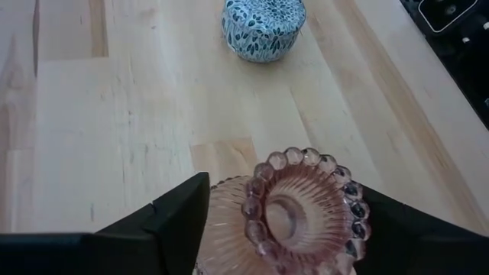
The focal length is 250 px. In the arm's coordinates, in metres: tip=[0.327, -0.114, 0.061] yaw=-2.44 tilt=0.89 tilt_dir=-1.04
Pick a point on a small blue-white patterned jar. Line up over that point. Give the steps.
Small blue-white patterned jar: pixel (262, 23)
Going straight down, the gripper lands at: (245, 211)
Offset right in the image ≈ 0.001 m
Offset up in the image ≈ 0.116 m
Image right, in the arm's axes = (cos(yaw), sin(yaw)) = (cos(-2.44), sin(-2.44)) = (-0.764, -0.645)
Image up, in the arm's axes = (-sin(yaw), cos(yaw)) = (0.645, -0.764)
Move = offset right · image right + offset up · image up = 0.001 · (-0.764, -0.645) + 0.116 · (0.645, -0.764) = (0.074, -0.089) m
New position = tip + move = (0.327, -0.114) + (0.074, -0.089) = (0.401, -0.203) m
Length of the move = √(0.074² + (-0.089)²) = 0.116 m
Lined up to begin with (within 0.02 m)? 0.116 ≥ 0.02, so no
